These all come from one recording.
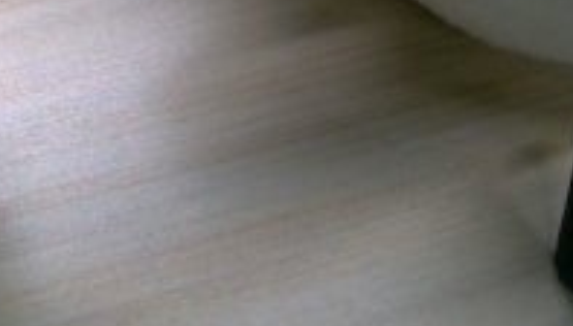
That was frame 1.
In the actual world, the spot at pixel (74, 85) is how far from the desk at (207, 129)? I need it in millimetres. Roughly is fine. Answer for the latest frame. 25 mm
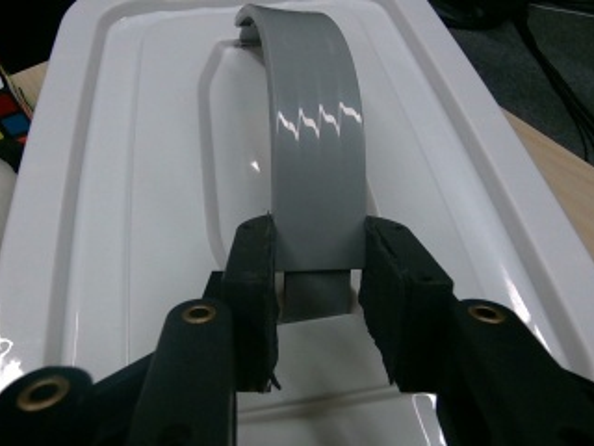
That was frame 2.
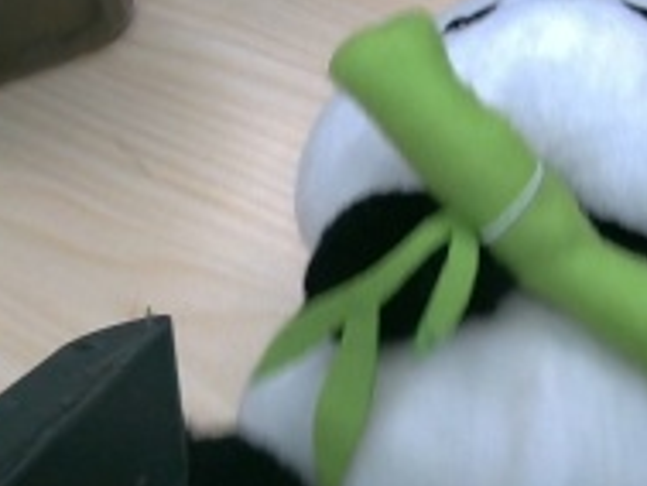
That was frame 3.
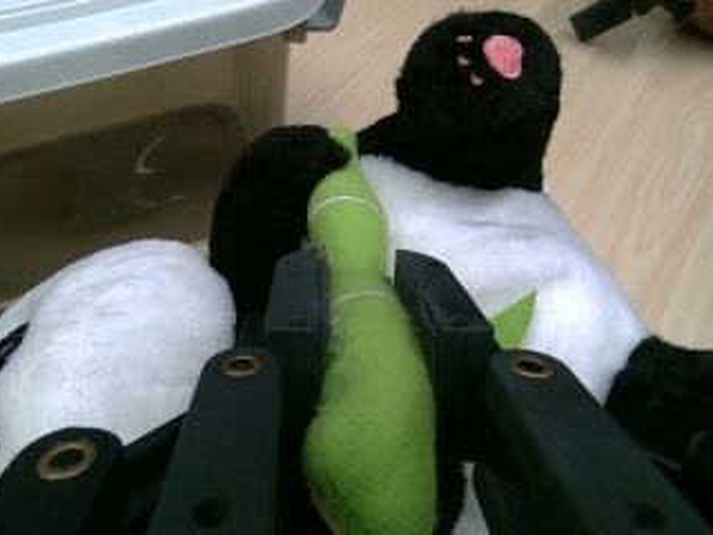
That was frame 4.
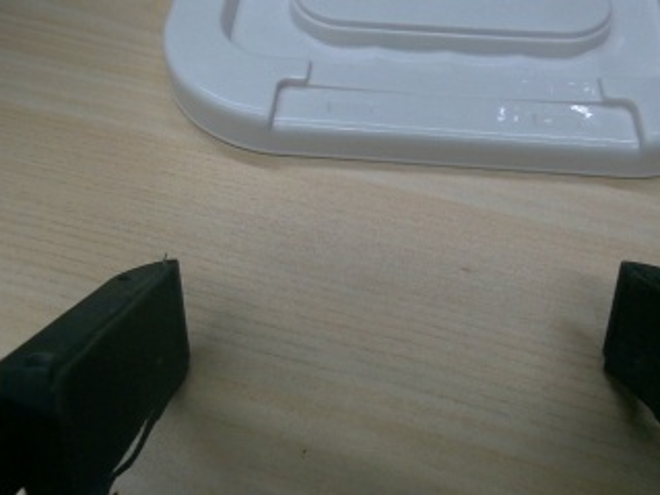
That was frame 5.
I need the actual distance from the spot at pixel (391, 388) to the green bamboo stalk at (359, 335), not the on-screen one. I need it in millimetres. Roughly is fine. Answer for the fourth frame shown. 12 mm
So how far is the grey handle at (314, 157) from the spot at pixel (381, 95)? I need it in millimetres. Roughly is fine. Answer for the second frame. 139 mm
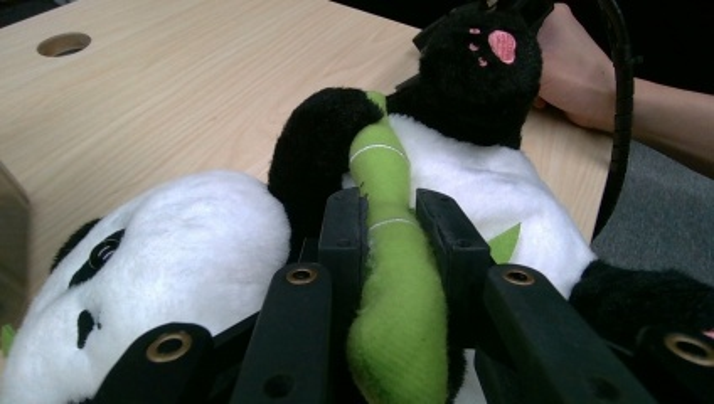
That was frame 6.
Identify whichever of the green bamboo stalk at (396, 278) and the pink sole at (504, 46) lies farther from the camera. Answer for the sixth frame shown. The pink sole
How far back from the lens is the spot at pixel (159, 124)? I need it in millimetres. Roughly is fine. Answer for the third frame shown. 306 mm
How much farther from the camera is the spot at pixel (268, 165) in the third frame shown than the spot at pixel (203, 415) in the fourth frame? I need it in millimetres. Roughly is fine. 234 mm
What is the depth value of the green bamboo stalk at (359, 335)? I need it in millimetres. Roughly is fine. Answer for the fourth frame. 81 mm
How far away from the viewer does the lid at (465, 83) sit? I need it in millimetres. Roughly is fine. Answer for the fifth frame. 124 mm
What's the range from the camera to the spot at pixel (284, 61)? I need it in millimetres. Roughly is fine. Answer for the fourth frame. 212 mm
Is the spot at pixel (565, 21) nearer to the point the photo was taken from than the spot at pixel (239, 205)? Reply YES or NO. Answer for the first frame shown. YES
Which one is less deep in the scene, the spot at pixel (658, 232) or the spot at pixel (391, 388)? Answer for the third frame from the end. The spot at pixel (391, 388)
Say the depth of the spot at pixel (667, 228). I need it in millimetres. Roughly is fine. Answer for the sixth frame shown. 1030 mm
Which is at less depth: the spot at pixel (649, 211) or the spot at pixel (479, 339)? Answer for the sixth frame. The spot at pixel (479, 339)
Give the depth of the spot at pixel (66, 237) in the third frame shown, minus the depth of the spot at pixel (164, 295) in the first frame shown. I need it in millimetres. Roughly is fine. 185 mm
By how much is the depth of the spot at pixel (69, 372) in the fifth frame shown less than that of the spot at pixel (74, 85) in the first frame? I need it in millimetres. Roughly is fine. 51 mm
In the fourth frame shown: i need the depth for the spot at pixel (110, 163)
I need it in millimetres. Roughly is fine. 202 mm
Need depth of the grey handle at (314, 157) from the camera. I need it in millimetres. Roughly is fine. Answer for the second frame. 105 mm
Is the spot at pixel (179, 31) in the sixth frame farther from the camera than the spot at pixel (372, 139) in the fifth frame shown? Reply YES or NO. YES
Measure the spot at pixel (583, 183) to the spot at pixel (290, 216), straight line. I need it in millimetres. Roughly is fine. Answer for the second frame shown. 304 mm
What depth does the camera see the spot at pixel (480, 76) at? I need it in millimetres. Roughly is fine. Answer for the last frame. 131 mm
